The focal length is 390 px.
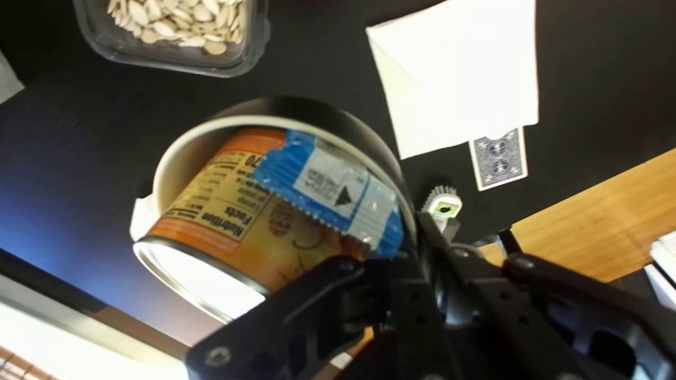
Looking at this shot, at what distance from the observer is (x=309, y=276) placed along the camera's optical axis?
0.11 meters

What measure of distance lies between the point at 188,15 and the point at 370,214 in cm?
27.7

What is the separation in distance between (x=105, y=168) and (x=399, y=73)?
36.4 centimetres

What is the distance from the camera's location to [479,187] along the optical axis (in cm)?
51.6

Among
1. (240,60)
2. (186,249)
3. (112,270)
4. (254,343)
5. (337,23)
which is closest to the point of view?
(254,343)

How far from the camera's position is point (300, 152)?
13.3cm

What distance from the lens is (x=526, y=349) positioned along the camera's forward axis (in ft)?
0.25

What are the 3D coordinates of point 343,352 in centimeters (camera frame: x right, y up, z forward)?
(0.1, -4.8, 11.7)

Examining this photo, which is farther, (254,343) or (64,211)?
(64,211)

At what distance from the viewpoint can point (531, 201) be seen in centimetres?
53.6

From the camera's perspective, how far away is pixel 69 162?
1.513 ft

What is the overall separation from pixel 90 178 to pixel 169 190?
1.253 feet

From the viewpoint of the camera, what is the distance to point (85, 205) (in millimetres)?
501

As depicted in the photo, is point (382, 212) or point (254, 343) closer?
point (254, 343)

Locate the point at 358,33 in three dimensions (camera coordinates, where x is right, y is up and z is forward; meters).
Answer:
(0.018, 0.160, 0.387)

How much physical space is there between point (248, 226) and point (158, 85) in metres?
0.35

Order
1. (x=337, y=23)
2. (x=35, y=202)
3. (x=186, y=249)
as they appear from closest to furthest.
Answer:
(x=186, y=249), (x=337, y=23), (x=35, y=202)

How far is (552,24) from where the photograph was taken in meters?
0.39

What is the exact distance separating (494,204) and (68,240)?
1.941 ft

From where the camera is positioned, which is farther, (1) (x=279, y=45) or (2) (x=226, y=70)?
(1) (x=279, y=45)

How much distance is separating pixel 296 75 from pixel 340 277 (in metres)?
0.34

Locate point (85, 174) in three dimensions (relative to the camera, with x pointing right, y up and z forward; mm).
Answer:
(-311, 23, 473)

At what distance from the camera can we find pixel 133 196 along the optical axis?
1.629 ft
